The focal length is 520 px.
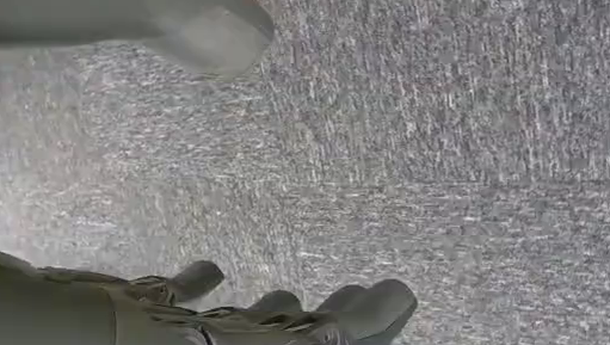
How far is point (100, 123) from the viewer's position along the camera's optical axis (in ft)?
3.72

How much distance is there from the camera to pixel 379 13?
697 mm

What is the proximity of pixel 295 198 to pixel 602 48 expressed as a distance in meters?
0.48

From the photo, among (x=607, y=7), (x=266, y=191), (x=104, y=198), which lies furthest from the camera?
(x=104, y=198)

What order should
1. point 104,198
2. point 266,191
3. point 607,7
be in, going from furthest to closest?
point 104,198, point 266,191, point 607,7

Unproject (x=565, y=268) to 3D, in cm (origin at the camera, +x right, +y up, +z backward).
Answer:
(32.5, -12.1, -66.1)

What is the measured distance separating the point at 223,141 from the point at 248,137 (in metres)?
0.06

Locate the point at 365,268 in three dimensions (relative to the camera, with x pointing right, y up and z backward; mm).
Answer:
(97, -156, -839)

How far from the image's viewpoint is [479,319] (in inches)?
29.57

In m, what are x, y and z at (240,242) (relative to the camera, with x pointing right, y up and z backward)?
(-0.127, -0.138, -0.996)

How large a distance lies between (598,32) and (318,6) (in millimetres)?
350

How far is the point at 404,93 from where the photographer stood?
71.0cm

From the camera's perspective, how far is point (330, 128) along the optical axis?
0.80 m

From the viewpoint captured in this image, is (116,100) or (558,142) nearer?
(558,142)

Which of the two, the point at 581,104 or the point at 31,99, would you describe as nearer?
the point at 581,104

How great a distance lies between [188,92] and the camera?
943mm

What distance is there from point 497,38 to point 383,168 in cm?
23.2

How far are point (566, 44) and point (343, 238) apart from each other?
0.42 m

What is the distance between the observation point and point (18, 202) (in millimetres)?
1508

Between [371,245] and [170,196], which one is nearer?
[371,245]

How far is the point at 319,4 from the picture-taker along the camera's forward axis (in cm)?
74.0

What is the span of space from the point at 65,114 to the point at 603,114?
1.10 m

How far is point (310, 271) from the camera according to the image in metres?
0.91
